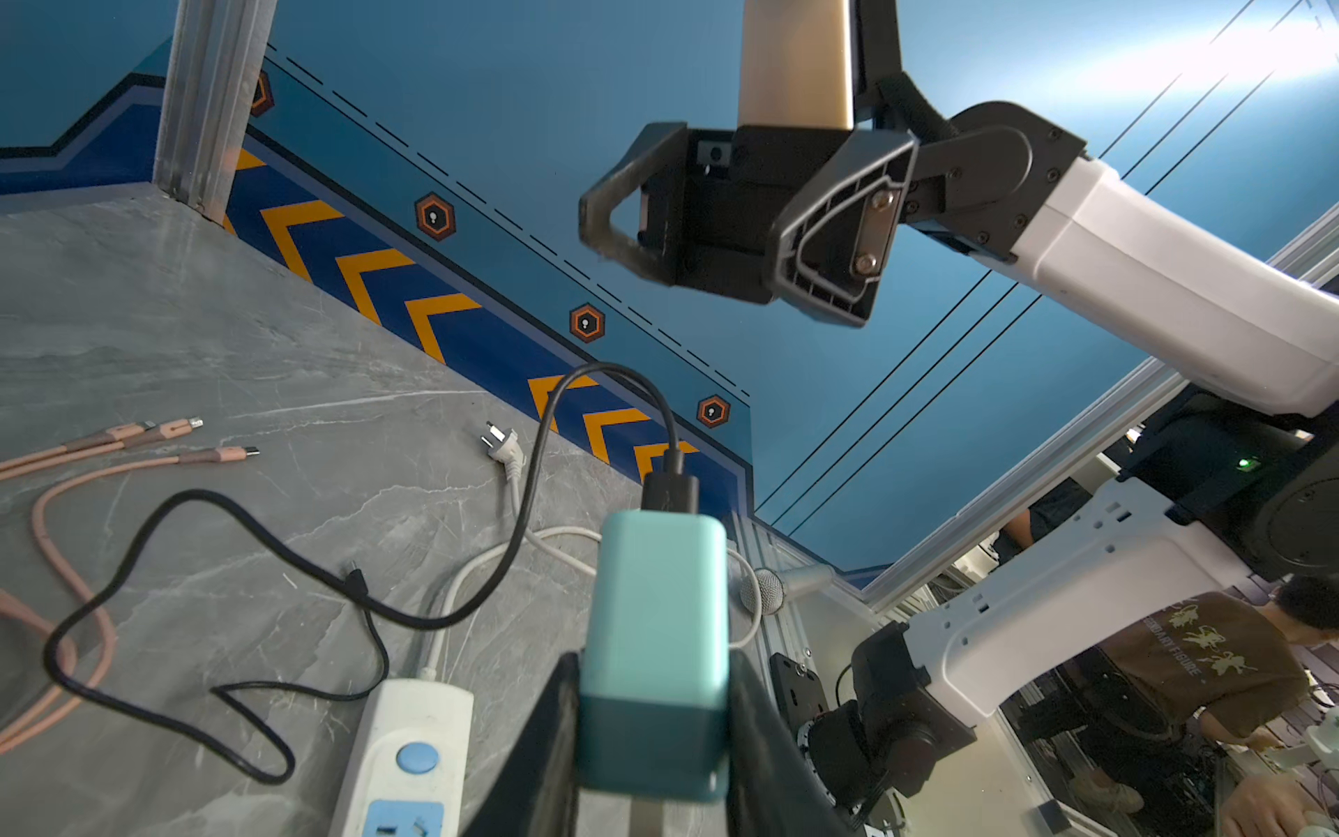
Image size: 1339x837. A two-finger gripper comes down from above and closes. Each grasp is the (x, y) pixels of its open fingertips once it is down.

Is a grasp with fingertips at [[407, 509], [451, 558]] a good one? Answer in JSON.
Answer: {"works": false, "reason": "misses"}

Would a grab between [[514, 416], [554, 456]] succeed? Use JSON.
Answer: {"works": true}

